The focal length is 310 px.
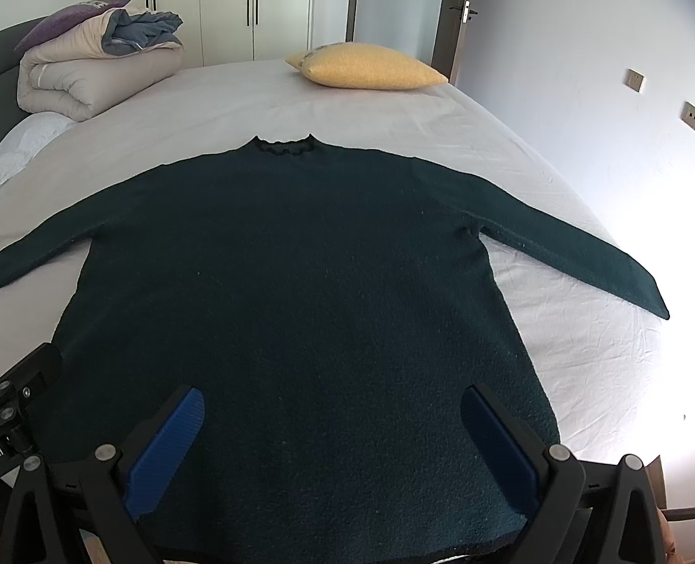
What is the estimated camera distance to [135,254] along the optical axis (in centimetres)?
26.3

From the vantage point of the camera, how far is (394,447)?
0.176 meters

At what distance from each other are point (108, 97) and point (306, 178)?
1027mm

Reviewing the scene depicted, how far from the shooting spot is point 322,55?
24.70 inches

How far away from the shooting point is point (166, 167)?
15.02 inches

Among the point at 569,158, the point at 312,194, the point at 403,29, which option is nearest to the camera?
the point at 312,194

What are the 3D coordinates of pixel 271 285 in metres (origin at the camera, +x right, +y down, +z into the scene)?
(-0.063, 0.002, 0.255)

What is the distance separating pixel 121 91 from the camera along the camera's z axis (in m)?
0.767

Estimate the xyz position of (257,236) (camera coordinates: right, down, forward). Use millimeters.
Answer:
(-86, -44, 288)

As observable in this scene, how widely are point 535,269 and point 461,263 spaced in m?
0.105

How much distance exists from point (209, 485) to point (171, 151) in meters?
0.496

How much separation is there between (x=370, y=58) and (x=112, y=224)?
70.7cm

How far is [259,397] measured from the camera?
7.47 inches

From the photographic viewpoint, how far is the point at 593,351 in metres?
0.239

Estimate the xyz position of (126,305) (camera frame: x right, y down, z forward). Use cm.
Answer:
(-19.3, 1.9, 22.3)

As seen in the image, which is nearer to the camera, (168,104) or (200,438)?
(200,438)

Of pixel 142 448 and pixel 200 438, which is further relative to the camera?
pixel 200 438

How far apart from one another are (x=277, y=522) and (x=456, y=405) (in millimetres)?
141

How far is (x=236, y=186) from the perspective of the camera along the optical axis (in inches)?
13.59

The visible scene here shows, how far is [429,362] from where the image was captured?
0.220 meters

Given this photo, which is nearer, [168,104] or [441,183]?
[441,183]

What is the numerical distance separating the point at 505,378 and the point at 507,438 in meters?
0.161

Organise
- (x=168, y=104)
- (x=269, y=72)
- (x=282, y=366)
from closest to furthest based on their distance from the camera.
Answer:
(x=282, y=366)
(x=168, y=104)
(x=269, y=72)
